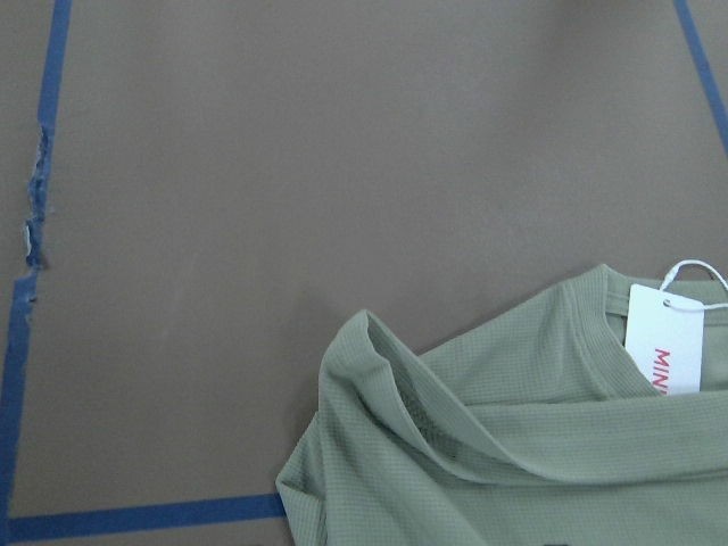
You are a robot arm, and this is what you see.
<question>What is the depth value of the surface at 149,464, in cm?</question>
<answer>23.2</answer>
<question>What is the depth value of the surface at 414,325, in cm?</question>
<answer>26.4</answer>
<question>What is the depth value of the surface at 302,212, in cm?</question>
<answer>28.0</answer>
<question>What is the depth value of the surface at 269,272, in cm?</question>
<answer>26.7</answer>
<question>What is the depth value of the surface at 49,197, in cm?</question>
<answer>27.0</answer>
